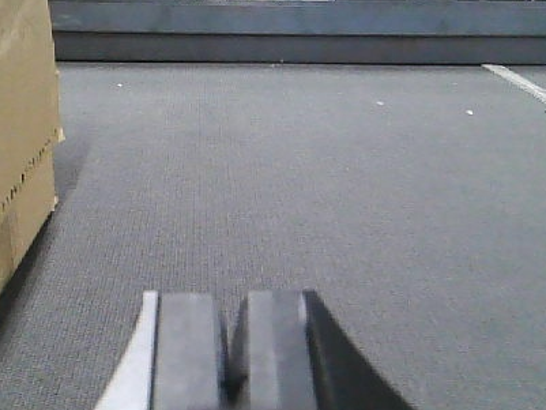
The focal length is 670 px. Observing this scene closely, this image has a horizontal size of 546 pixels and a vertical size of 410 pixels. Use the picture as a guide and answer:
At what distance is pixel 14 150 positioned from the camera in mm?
400

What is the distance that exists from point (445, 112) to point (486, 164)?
15.3cm

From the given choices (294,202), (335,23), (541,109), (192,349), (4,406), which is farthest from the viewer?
(335,23)

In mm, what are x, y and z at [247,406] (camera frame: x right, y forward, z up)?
(-3, 86, -25)

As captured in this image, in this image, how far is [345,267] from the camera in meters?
0.46

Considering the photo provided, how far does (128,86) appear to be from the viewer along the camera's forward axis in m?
0.84

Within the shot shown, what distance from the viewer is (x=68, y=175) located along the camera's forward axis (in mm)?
584

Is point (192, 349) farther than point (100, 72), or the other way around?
point (100, 72)

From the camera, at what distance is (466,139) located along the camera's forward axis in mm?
695

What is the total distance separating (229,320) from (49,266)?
0.13m

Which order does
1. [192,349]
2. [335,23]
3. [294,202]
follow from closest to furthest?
[192,349]
[294,202]
[335,23]

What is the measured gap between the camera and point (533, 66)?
1016 mm

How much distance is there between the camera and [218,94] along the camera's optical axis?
81.4 cm

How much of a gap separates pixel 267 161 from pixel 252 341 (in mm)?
528

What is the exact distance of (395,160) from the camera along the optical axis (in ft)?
2.08

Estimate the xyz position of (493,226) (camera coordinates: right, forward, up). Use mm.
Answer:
(165, 524, -16)

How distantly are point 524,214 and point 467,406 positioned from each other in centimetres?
23.9

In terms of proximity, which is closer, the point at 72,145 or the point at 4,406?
the point at 4,406

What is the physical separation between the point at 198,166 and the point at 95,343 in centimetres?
26.2

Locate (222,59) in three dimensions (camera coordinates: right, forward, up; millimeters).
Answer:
(-74, 982, 216)

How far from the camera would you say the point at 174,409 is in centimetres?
8.4

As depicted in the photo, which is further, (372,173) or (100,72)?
(100,72)

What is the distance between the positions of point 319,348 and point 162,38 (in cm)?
91.6
